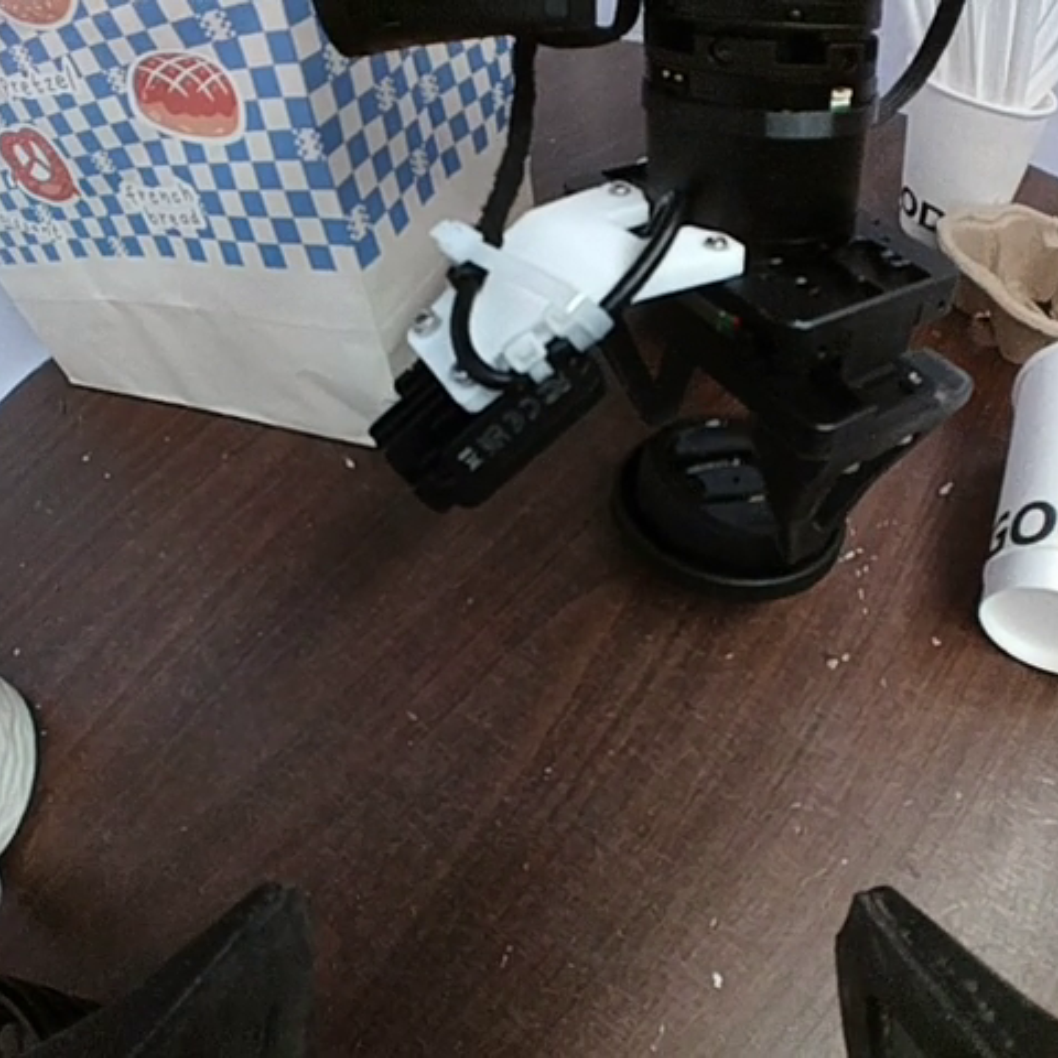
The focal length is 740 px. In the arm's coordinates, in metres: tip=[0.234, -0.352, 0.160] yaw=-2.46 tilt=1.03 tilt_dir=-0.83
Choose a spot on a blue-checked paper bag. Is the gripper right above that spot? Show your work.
Blue-checked paper bag: pixel (203, 197)
Going straight down, the gripper lands at: (616, 970)
Error right in the picture ≈ -0.143 m
Error up in the picture ≈ 0.237 m
Picture right, in the arm's axes = (cos(yaw), sin(yaw)) = (cos(-2.46), sin(-2.46)) = (-0.777, -0.630)
Picture up, in the arm's axes = (-sin(yaw), cos(yaw)) = (0.630, -0.777)
Move = error right × picture right + error up × picture up = -0.143 × (-0.777, -0.630) + 0.237 × (0.630, -0.777) = (0.260, -0.094) m
New position = tip + move = (0.234, -0.352) + (0.260, -0.094) = (0.494, -0.446) m
Distance to move = √(0.260² + (-0.094)²) = 0.276 m
Lined up (within 0.02 m)? 0.276 ≥ 0.02, so no
